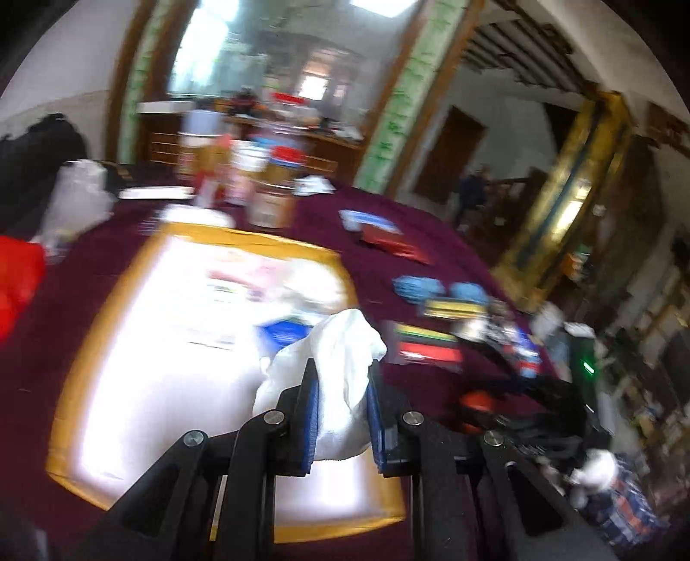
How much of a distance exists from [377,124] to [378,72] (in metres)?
0.320

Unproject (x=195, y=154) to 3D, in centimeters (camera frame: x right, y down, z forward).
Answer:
(-24.1, -23.7, 34.4)

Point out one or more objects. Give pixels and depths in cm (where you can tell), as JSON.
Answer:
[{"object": "crumpled white plastic bag", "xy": [345, 380], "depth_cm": 11.0}, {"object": "gold box", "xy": [86, 345]}]

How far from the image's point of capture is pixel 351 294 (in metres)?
0.369

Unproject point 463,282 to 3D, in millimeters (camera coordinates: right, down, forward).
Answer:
(284, -34, 570)

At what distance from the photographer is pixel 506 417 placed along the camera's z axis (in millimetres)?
187

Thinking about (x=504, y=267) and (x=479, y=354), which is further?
(x=504, y=267)

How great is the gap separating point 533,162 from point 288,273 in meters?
5.745

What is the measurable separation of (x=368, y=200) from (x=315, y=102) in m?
0.811

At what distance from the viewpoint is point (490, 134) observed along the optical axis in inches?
149.09

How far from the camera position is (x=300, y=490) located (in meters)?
0.157

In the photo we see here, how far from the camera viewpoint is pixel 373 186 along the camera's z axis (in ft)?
4.733

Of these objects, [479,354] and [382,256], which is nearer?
[479,354]

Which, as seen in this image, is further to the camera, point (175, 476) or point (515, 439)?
point (515, 439)

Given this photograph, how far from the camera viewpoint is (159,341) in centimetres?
19.8

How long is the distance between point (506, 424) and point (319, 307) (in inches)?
8.58

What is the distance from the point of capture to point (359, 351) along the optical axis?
120 mm

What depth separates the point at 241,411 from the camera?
189 mm
